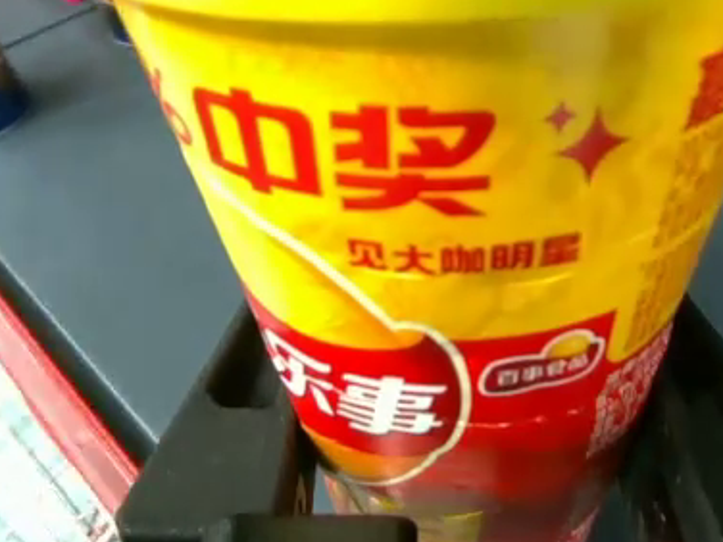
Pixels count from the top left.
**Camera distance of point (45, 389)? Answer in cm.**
28.3 cm

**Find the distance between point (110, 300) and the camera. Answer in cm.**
28.9 cm

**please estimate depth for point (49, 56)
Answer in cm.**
42.8 cm

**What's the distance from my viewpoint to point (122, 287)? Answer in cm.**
29.3 cm

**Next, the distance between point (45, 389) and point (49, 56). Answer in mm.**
252 mm

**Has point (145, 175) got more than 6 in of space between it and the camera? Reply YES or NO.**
YES

